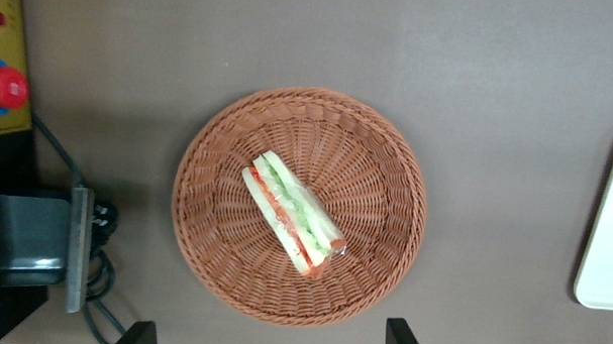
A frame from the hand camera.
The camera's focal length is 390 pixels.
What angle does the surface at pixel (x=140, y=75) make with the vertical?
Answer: approximately 90°
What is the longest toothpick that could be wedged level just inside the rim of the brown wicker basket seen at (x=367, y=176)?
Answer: approximately 10.8 in
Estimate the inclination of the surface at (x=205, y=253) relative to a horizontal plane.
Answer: approximately 58°
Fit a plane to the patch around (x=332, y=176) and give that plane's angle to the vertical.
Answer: approximately 87°
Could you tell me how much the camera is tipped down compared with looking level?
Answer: approximately 77°
